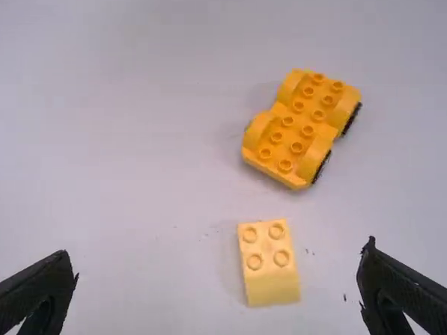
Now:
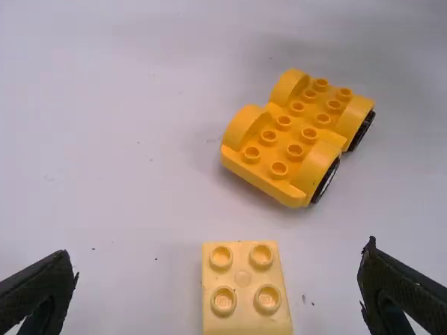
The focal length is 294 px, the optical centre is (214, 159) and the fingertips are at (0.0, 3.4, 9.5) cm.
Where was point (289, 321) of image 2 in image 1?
[296, 269]
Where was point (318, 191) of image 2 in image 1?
[316, 175]
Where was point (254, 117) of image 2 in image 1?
[264, 124]
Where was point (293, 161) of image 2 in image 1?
[295, 155]
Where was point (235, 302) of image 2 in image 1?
[262, 261]
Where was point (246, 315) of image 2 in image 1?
[270, 267]
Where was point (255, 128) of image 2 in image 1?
[266, 132]
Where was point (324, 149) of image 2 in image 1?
[319, 146]
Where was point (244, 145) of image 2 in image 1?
[259, 146]
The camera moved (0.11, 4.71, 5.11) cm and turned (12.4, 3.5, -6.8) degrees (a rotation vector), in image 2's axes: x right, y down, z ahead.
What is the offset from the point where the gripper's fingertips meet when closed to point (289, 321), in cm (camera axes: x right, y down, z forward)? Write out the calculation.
Match in image 1: (296, 269)
Lens distortion: small
Without the rotation = (296, 269) rotated by (-12.4, -3.5, 6.8) degrees = (266, 356)
Parallax in y = 356 - 321 = 35 px
Pixels from centre = 356 - 159 = 197 px
Depth = (focal length * move down - pixels from centre * move ahead) / parallax = (294 * 4.71 - 197 * 5.11) / 35 = (1384.74 - 1006.67) / 35 = 378.07 / 35 = 10.8 cm
Right of the camera: about 2.8 cm
Down from the camera: about 6.1 cm
Offset = (right, down, depth) - fingertips = (2.8, 6.1, 10.8) - (0.0, 3.4, 9.5) = (2.8, 2.7, 1.3) cm
Is that point where the fingertips would close? no
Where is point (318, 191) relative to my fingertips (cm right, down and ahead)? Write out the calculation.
Match in image 1: (316, 175)
Lens distortion: small
Without the rotation = (316, 175) rotated by (-12.4, -3.5, 6.8) degrees = (293, 251)
Parallax in y = 251 - 191 = 60 px
Pixels from centre = 251 - 159 = 92 px
Depth = (focal length * move down - pixels from centre * move ahead) / parallax = (294 * 4.71 - 92 * 5.11) / 60 = (1384.74 - 470.12) / 60 = 914.62 / 60 = 15.2 cm
Right of the camera = (x - centre x) * depth / focal length = (318 - 214) * 15.2 / 294 = 5.4 cm
Down from the camera = (y - centre y) * depth / focal length = (191 - 159) * 15.2 / 294 = 1.7 cm
Offset = (right, down, depth) - fingertips = (5.4, 1.7, 15.2) - (0.0, 3.4, 9.5) = (5.4, -1.7, 5.7) cm
Is that point where the fingertips would close? no
